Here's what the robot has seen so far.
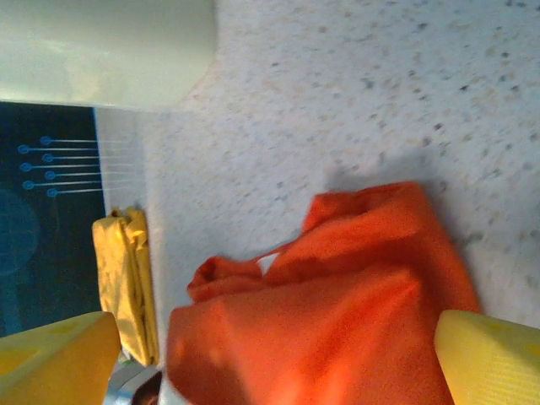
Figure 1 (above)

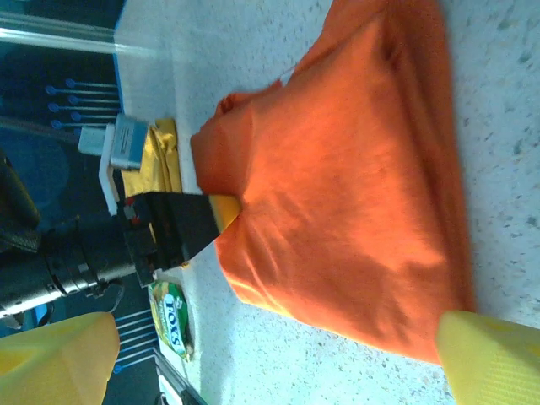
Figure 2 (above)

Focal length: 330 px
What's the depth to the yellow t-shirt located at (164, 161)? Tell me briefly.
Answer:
480 mm or so.
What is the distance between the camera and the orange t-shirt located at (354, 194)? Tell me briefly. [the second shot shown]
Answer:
I'd estimate 195 mm.
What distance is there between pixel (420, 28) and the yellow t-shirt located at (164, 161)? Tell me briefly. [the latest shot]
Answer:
Estimated: 392 mm.
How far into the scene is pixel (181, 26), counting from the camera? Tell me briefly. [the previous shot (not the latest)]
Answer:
Depth: 225 mm.
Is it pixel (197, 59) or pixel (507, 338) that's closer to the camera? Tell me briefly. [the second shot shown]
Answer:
Pixel (507, 338), it seems.
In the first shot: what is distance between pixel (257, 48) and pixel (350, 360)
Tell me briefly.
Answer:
Roughly 180 mm.
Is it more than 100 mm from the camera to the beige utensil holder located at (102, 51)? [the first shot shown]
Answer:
Yes
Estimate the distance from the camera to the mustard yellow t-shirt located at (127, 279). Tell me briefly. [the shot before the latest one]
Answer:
Close to 448 mm.
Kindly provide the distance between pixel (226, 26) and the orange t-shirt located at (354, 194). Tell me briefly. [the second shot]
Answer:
Close to 232 mm.
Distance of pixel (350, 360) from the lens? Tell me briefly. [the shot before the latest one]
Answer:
Pixel (350, 360) sits about 128 mm away.
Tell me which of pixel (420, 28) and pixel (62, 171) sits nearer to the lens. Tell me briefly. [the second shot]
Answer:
pixel (420, 28)
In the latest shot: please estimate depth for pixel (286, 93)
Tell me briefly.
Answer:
It's about 226 mm away.
